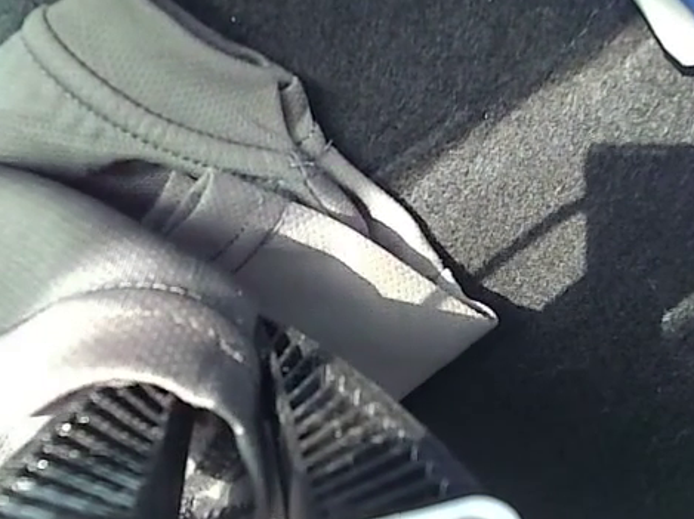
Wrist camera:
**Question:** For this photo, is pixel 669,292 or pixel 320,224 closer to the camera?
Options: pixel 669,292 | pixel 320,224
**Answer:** pixel 320,224

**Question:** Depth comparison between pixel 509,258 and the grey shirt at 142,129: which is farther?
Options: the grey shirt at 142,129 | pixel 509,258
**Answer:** pixel 509,258

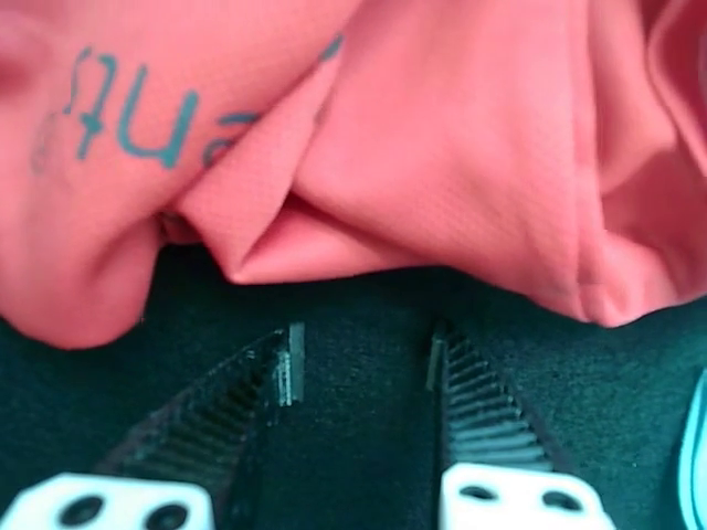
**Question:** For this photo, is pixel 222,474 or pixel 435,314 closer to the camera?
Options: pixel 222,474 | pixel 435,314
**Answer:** pixel 222,474

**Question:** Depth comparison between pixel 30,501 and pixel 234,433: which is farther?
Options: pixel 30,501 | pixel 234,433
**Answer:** pixel 234,433

